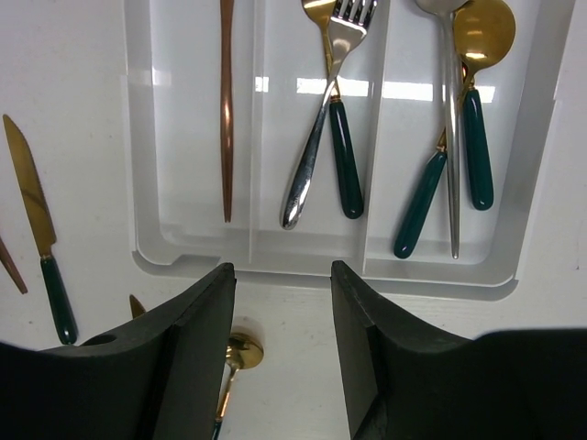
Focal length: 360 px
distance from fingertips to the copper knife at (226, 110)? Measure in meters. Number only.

0.153

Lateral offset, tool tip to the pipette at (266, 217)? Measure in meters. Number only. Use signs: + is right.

Not in view.

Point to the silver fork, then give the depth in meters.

(315, 137), 0.256 m

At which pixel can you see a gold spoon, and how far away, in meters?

(477, 137), 0.245 m

